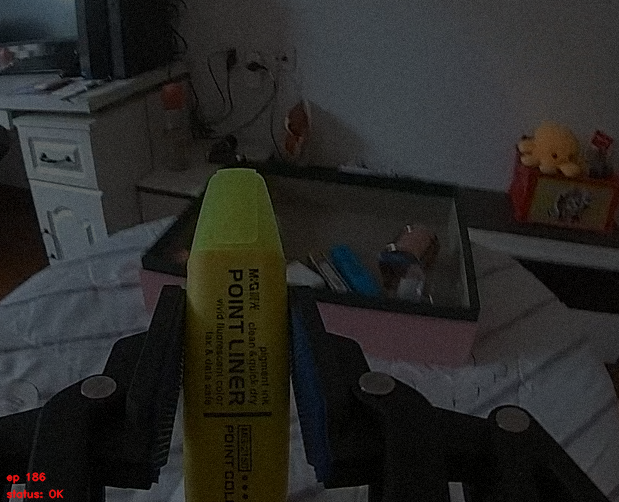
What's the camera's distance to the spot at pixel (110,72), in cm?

116.6 cm

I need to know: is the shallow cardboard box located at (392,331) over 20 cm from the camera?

yep

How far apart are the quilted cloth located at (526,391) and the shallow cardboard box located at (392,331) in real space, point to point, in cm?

12.4 cm

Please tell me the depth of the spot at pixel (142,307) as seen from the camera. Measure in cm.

39.9 cm

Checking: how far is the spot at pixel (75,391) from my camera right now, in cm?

7.3 cm

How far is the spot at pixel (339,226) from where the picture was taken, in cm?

53.5 cm

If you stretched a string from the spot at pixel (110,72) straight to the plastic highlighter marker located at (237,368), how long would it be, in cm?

131.2 cm

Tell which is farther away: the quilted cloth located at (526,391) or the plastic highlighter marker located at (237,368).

the quilted cloth

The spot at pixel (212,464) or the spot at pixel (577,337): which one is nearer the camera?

the spot at pixel (212,464)

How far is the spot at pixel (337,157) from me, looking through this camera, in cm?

148.3 cm

